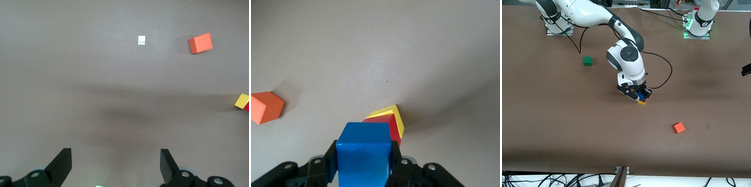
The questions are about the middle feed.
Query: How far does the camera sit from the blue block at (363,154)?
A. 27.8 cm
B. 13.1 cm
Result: B
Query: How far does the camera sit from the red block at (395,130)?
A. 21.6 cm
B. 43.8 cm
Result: A
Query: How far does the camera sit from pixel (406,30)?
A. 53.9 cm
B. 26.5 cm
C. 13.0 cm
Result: B
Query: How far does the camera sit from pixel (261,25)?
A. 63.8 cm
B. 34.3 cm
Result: B
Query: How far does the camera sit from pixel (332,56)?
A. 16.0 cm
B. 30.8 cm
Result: B
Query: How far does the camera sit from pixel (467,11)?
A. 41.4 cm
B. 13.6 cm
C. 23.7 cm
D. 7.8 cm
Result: C
